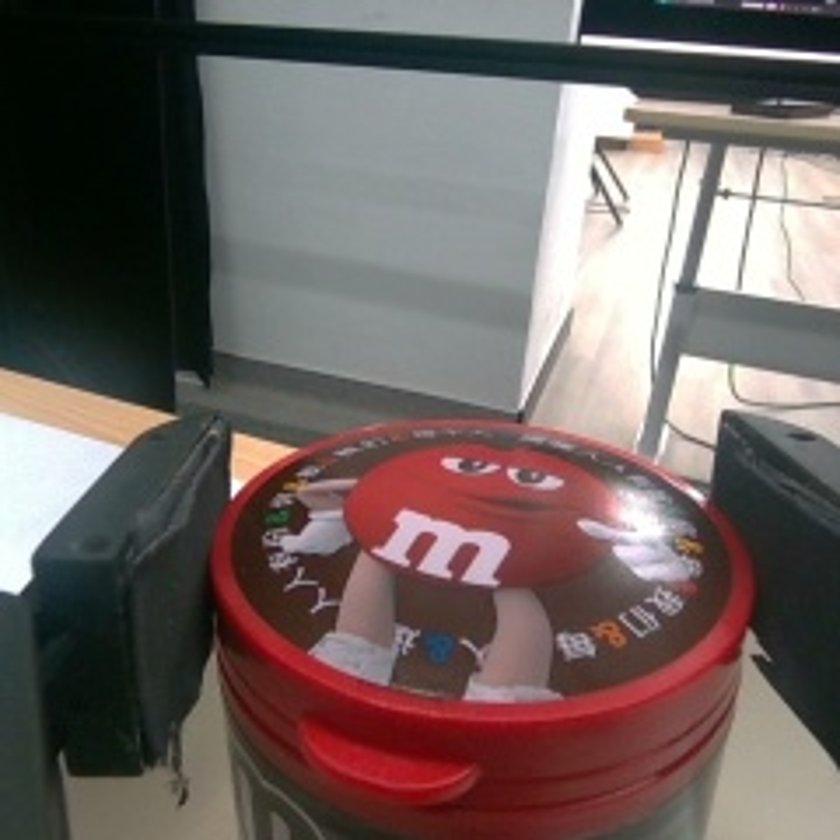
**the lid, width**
5.3 centimetres.

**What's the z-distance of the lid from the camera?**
7.3 centimetres.

